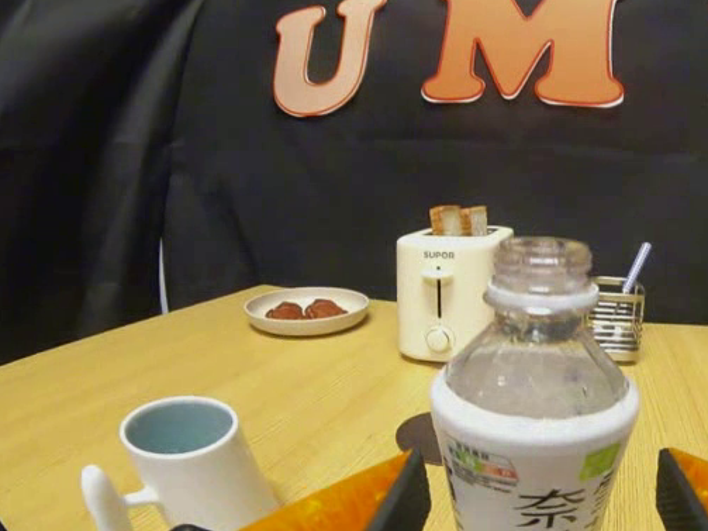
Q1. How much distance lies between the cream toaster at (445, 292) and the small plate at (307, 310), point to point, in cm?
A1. 28 centimeters

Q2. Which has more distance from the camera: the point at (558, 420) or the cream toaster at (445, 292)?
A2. the cream toaster at (445, 292)

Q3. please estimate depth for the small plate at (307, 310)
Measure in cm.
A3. 68 centimeters

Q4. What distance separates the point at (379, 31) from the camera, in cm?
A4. 77 centimeters

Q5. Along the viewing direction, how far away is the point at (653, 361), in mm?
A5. 427 millimeters

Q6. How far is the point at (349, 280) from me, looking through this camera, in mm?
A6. 866 millimeters

